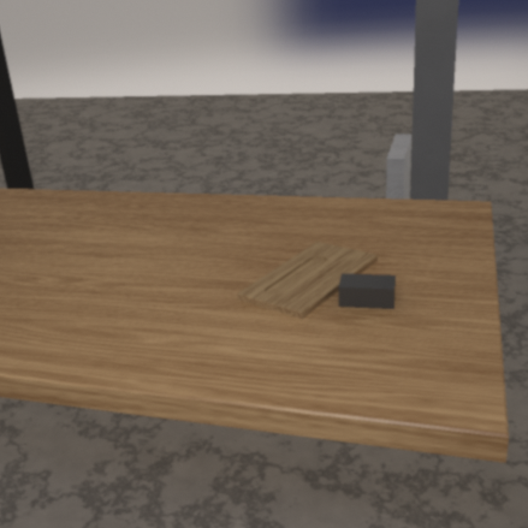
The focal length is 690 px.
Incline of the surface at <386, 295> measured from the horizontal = 89 degrees
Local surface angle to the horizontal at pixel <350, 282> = 2 degrees
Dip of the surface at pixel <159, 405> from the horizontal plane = 90 degrees
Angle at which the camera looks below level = 25 degrees
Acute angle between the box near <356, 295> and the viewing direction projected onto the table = 77 degrees
